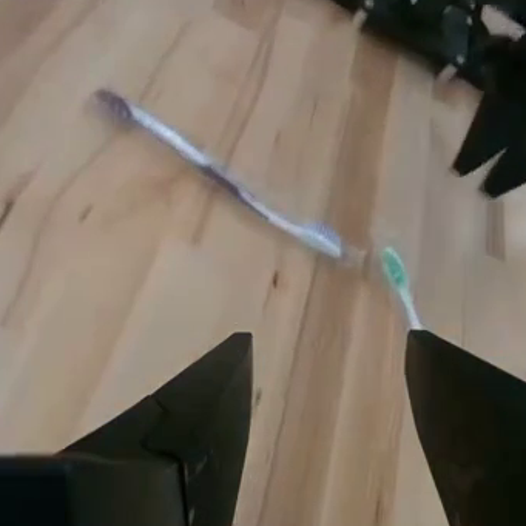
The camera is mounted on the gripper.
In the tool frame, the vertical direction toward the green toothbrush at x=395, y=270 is down.
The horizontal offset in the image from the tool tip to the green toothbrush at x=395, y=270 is 2.6 inches to the right.
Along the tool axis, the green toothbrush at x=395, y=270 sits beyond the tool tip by 9.5 inches.
